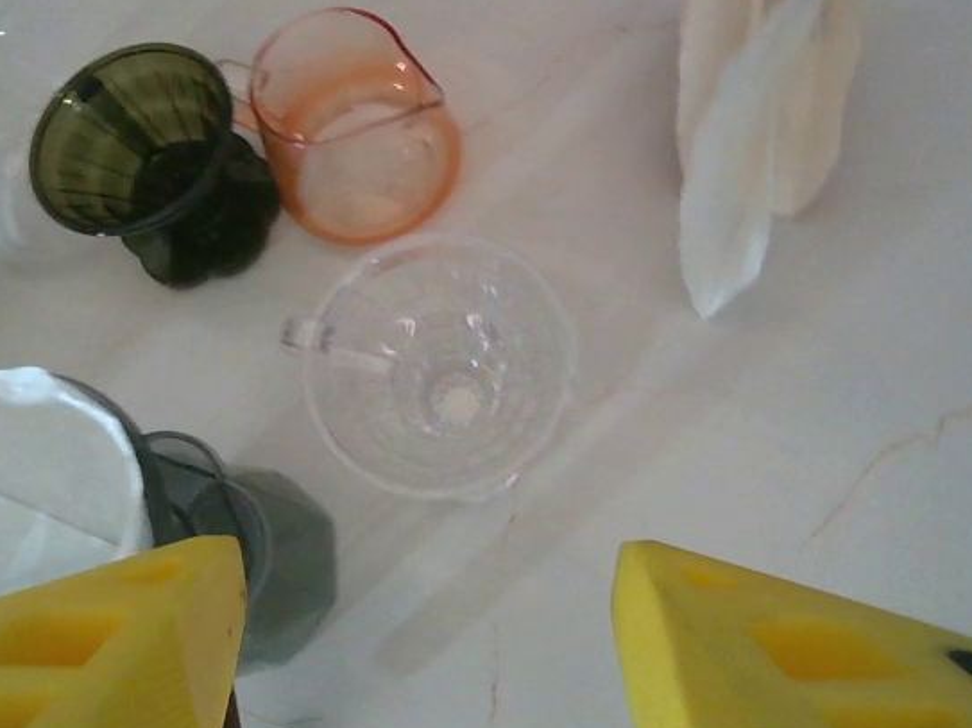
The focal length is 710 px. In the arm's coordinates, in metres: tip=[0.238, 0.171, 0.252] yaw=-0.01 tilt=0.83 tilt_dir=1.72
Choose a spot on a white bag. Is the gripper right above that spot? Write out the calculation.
White bag: at (772, 54)
Spot straight below the gripper: (516, 578)
Offset right in the image ≈ 0.108 m
Offset up in the image ≈ 0.184 m
Image right, in the arm's axes = (cos(yaw), sin(yaw)) = (cos(-0.01), sin(-0.01)) = (1.000, -0.010)
Image up, in the arm's axes = (-sin(yaw), cos(yaw)) = (0.010, 1.000)
Move = offset right · image right + offset up · image up = 0.108 · (1.000, -0.010) + 0.184 · (0.010, 1.000) = (0.110, 0.183) m
Goal = tip + move = (0.238, 0.171) + (0.110, 0.183) = (0.348, 0.354) m
Length of the move = √(0.110² + 0.183²) = 0.214 m
Lined up (within 0.02 m)? 0.214 ≥ 0.02, so no
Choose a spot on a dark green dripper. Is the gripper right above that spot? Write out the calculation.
Dark green dripper: at (136, 135)
Spot straight below the gripper: (516, 578)
Offset right in the image ≈ -0.180 m
Offset up in the image ≈ 0.212 m
Image right, in the arm's axes = (cos(yaw), sin(yaw)) = (cos(-0.01), sin(-0.01)) = (1.000, -0.010)
Image up, in the arm's axes = (-sin(yaw), cos(yaw)) = (0.010, 1.000)
Move = offset right · image right + offset up · image up = -0.180 · (1.000, -0.010) + 0.212 · (0.010, 1.000) = (-0.178, 0.214) m
Goal = tip + move = (0.238, 0.171) + (-0.178, 0.214) = (0.060, 0.385) m
Length of the move = √((-0.178)² + 0.214²) = 0.278 m
Lined up (within 0.02 m)? 0.278 ≥ 0.02, so no
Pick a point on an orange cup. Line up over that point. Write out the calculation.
Orange cup: at (360, 126)
Spot straight below the gripper: (516, 578)
Offset right in the image ≈ -0.079 m
Offset up in the image ≈ 0.247 m
Image right, in the arm's axes = (cos(yaw), sin(yaw)) = (cos(-0.01), sin(-0.01)) = (1.000, -0.010)
Image up, in the arm's axes = (-sin(yaw), cos(yaw)) = (0.010, 1.000)
Move = offset right · image right + offset up · image up = -0.079 · (1.000, -0.010) + 0.247 · (0.010, 1.000) = (-0.077, 0.248) m
Goal = tip + move = (0.238, 0.171) + (-0.077, 0.248) = (0.161, 0.419) m
Length of the move = √((-0.077)² + 0.248²) = 0.260 m
Lined up to begin with (within 0.02 m)? 0.260 ≥ 0.02, so no
